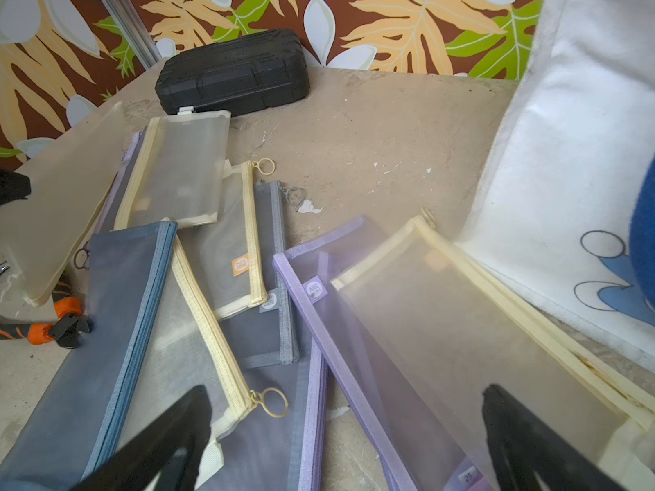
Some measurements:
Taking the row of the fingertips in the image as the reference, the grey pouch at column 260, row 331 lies above it.
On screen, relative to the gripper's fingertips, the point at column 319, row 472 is lower.
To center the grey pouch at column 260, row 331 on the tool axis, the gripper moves 0.077 m to the left and 0.089 m down.
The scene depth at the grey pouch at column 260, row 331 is 0.249 m.
